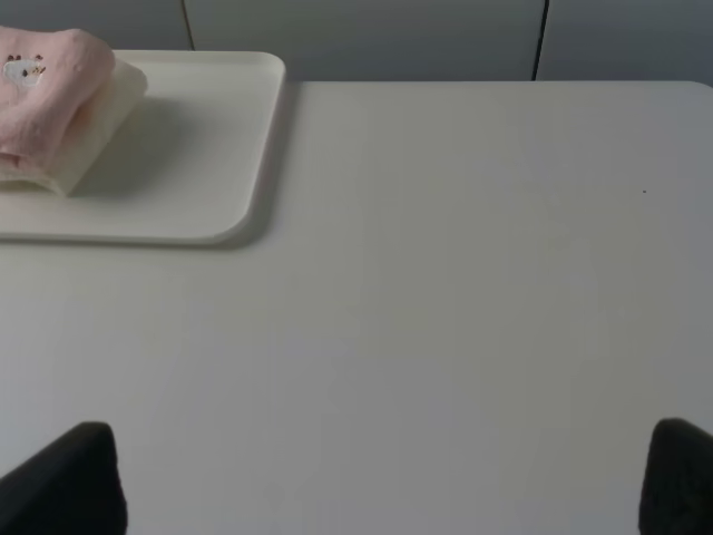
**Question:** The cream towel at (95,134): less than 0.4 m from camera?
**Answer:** No.

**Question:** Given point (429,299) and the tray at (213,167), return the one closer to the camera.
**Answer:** Point (429,299).

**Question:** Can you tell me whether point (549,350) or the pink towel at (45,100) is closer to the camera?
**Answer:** Point (549,350).

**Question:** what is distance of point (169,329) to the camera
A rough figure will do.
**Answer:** 0.44 m.

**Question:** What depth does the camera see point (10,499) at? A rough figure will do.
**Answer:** 0.09 m.

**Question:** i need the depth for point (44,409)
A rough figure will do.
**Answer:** 0.41 m.

